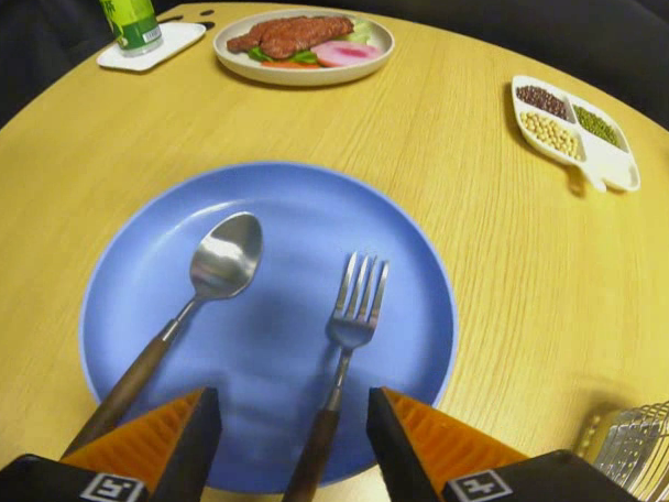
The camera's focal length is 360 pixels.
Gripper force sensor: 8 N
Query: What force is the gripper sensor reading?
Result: The gripper force sensor reads 8 N.
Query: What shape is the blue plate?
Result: Round
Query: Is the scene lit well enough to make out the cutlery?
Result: Yes, the scene is bright enough to see the cutlery clearly.
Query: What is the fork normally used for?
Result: Picking up food to eat
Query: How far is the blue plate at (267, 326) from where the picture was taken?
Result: about 196 mm
